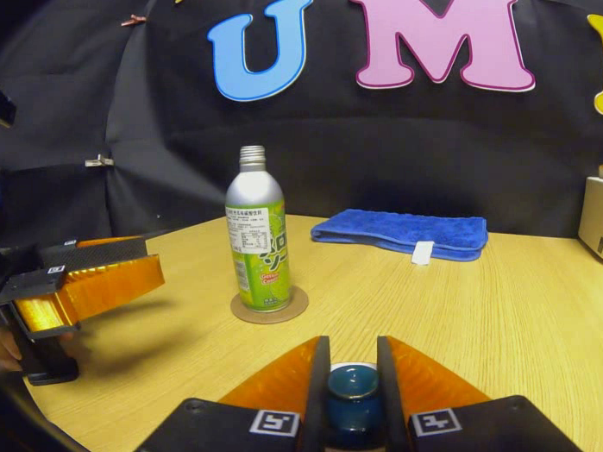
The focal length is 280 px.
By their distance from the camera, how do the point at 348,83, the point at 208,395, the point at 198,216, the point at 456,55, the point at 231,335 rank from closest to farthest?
the point at 208,395, the point at 231,335, the point at 456,55, the point at 348,83, the point at 198,216

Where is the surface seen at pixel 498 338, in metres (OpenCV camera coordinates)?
(0.189, 0.132, 0.203)

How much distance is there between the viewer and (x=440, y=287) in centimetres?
33.8

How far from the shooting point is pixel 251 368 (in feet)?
0.689

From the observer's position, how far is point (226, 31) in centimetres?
55.2

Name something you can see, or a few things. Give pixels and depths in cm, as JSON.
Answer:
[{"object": "teacup lid", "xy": [354, 386], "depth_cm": 9.7}]

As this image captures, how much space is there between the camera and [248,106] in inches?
26.01

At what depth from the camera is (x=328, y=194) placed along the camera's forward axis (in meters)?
0.701

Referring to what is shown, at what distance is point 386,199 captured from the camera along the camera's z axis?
63.3 centimetres

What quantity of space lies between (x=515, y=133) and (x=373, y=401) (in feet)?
1.948

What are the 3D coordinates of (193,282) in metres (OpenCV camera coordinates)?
(-0.172, 0.099, 0.403)

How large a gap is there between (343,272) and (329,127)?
0.386m

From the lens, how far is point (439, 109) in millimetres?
467

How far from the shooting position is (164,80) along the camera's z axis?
2.291 feet

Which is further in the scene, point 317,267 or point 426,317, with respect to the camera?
point 317,267

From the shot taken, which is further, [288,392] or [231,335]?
[231,335]

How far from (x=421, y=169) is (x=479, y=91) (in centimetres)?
24.0

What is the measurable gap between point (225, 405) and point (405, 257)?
0.453 meters
